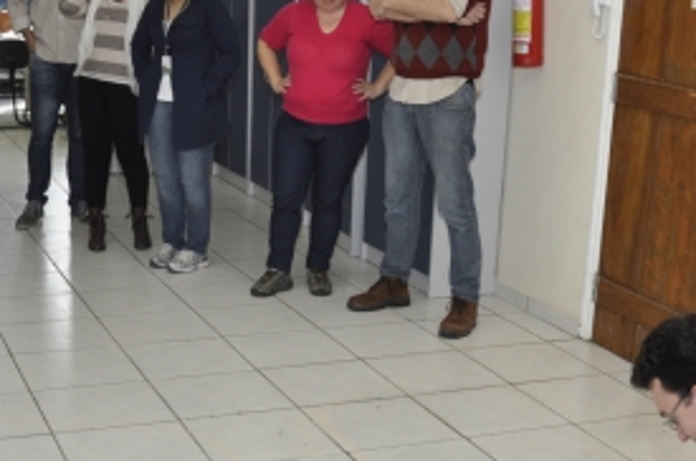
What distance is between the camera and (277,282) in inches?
230

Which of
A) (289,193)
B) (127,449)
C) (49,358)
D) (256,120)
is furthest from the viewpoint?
(256,120)

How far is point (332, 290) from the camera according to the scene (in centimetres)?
596

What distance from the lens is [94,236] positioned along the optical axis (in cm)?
652

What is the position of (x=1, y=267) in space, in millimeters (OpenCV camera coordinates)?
(-1681, 180, 6127)

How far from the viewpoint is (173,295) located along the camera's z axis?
5.78m

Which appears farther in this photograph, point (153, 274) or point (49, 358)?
point (153, 274)

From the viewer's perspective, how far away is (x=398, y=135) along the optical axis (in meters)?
5.47

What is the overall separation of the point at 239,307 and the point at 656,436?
6.82 ft

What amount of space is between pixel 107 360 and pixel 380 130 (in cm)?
198

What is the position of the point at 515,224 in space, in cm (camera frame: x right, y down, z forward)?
(76, -3, 576)

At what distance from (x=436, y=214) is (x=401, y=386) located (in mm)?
1298

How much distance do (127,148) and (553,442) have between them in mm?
3131

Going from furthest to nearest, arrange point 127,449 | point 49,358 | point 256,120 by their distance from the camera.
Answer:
point 256,120 → point 49,358 → point 127,449

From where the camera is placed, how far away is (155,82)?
5.92 meters

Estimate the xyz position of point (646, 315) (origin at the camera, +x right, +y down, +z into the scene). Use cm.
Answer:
(118, 34, 497)

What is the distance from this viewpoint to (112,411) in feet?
14.2

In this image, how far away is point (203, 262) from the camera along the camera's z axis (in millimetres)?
6256

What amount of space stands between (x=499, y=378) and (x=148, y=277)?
2.01m

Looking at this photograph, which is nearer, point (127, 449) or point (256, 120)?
point (127, 449)

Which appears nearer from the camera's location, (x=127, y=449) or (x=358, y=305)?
(x=127, y=449)

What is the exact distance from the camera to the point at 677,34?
4.75 meters

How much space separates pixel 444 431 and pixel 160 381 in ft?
3.62
